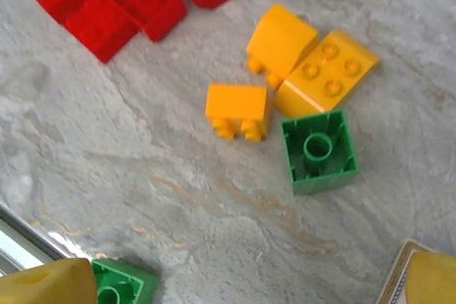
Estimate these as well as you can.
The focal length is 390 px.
(1) From the camera's perspective, is 'to the right of the green brick at (126, 287)' a wrong description of where the yellow brick at (335, 67) is?
Solution: No.
(2) Would shoving the yellow brick at (335, 67) leftward bring it closer to the middle of the picture?
Solution: Yes.
